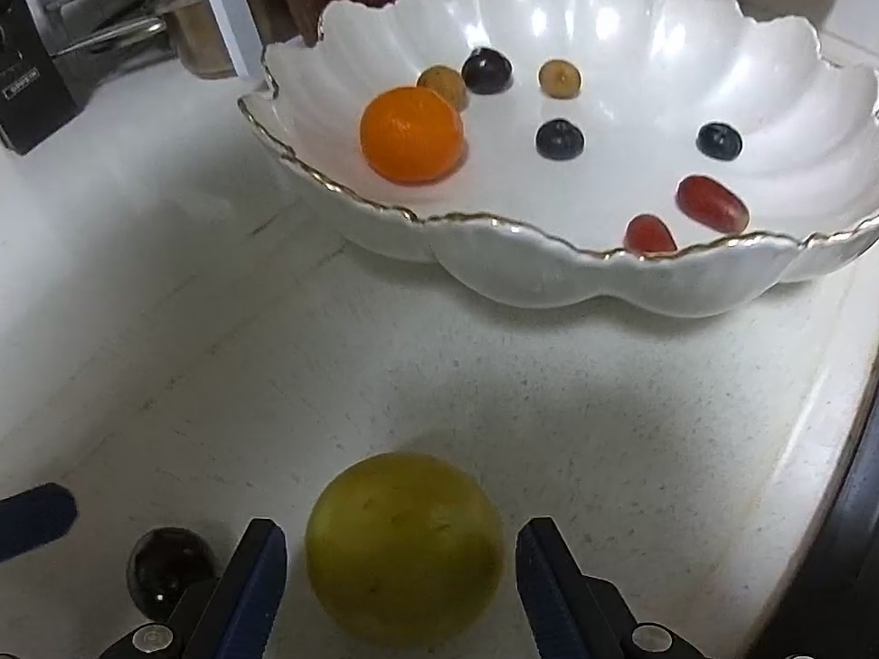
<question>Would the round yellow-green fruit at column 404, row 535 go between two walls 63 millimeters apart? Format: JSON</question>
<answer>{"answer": true}</answer>
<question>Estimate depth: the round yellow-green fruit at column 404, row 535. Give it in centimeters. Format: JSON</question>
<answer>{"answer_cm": 11.1}</answer>
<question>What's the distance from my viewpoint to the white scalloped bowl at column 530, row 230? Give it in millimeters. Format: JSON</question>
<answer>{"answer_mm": 116}</answer>
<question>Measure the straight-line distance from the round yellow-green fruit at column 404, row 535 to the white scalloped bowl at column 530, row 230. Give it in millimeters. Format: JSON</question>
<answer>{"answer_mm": 70}</answer>
